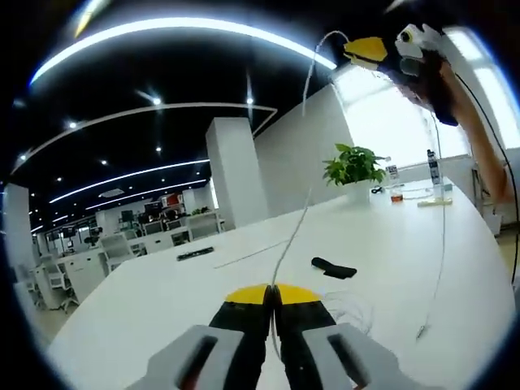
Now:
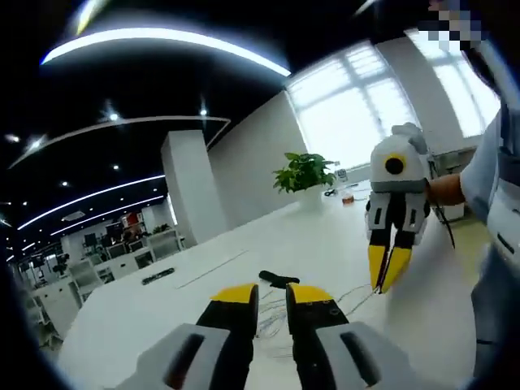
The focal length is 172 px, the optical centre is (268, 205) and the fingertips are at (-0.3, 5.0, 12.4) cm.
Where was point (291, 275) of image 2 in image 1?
[347, 265]
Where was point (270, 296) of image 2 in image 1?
[328, 286]
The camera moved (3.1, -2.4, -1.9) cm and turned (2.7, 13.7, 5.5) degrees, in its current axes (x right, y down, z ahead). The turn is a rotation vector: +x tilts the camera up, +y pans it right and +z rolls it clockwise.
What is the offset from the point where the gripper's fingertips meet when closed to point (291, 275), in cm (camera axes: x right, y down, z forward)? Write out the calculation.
Same point in image 1: (347, 265)
Lens distortion: too large to triangulate
Depth ≈ 30.4 cm
Right of the camera ≈ 4.3 cm
Down from the camera ≈ 13.4 cm
Offset = (right, down, depth) - fingertips = (4.3, 13.4, 30.4) - (-0.3, 5.0, 12.4) = (4.6, 8.4, 18.0) cm
Between the fingers? no
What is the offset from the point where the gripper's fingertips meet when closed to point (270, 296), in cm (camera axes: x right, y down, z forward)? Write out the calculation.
Same point in image 1: (328, 286)
Lens distortion: too large to triangulate
Depth ≈ 24.2 cm
Right of the camera ≈ 0.3 cm
Down from the camera ≈ 14.4 cm
Offset = (right, down, depth) - fingertips = (0.3, 14.4, 24.2) - (-0.3, 5.0, 12.4) = (0.6, 9.4, 11.8) cm
Between the fingers? no
